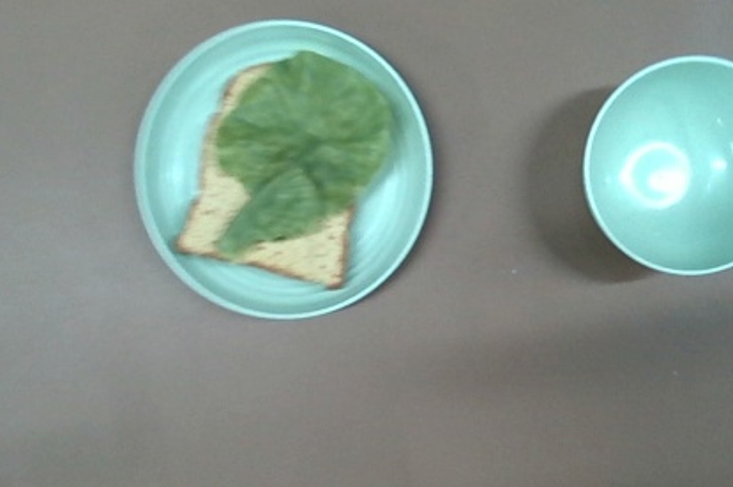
**Which is longer in reality, the green bowl near 695,150 or the bread plate near 392,209?**
the bread plate

**From the camera's view, to reach the green bowl near 695,150, which way must the bread plate near 392,209 travel horizontally?**
right

